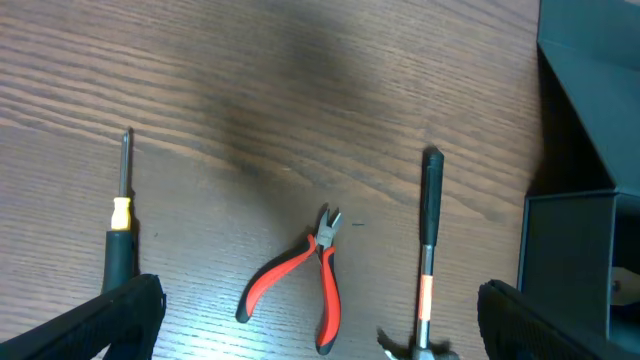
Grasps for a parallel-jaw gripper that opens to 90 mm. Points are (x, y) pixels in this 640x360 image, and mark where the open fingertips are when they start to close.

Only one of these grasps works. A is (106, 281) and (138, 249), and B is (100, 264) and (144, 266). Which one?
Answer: B

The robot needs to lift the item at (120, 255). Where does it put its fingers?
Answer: [[96, 239], [152, 240]]

